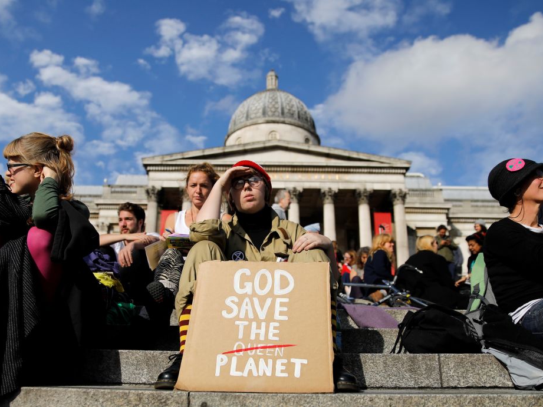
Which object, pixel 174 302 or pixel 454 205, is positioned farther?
pixel 454 205

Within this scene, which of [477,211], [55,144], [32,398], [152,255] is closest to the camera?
[32,398]

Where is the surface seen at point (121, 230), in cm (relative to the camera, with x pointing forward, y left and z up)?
(565, 181, -32)

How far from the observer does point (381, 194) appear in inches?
1174

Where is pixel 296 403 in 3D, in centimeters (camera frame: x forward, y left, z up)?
(219, -12, -93)

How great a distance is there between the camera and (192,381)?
2.32 m

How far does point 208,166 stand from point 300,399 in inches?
125

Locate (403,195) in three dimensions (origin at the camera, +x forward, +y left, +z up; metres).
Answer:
(28.90, -8.04, 0.47)

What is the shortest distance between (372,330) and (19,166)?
294 centimetres

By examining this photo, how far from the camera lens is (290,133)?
40196mm

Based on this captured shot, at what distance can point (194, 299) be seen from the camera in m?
2.59

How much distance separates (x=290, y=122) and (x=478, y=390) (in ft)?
127

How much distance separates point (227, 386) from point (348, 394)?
22.9 inches

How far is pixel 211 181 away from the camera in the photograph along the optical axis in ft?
16.3

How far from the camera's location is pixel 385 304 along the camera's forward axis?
820 cm

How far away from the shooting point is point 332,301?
2.83 m

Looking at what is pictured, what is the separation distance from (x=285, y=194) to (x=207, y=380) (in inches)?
252

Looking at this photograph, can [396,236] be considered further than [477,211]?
No

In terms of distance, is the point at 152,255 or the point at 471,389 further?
the point at 152,255

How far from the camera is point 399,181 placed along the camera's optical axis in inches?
1150

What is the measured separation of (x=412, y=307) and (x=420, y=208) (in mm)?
27717

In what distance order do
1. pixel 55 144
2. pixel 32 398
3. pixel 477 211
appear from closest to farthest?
pixel 32 398 → pixel 55 144 → pixel 477 211

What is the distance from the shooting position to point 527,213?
3.57 metres
